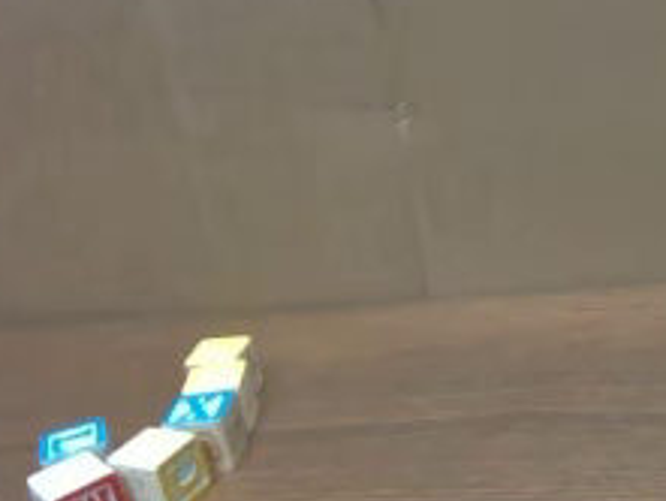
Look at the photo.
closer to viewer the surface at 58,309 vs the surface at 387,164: The surface at 387,164.
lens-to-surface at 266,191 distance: 0.666 metres.
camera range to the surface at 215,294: 0.708 metres.
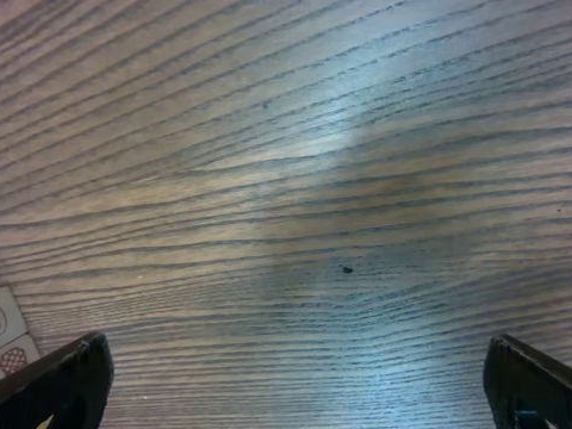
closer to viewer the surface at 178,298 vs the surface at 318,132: The surface at 318,132.
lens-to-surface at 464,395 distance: 0.175 metres.
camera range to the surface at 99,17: 0.180 metres.
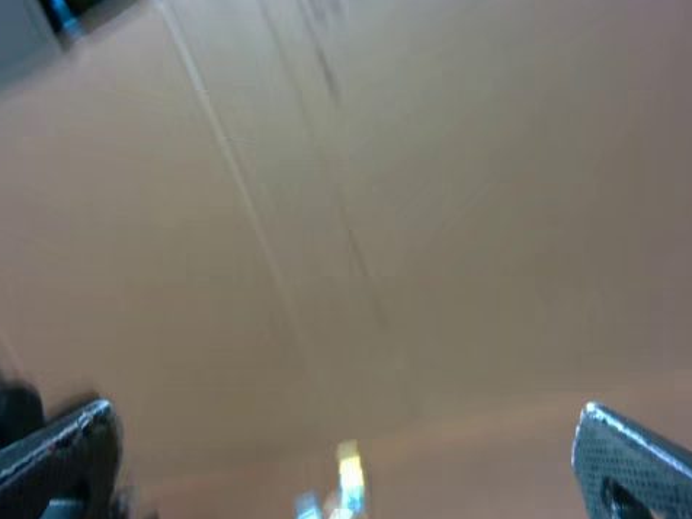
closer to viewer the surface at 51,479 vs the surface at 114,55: The surface at 51,479.
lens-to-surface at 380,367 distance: 0.756 metres.
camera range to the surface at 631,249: 0.621 metres.
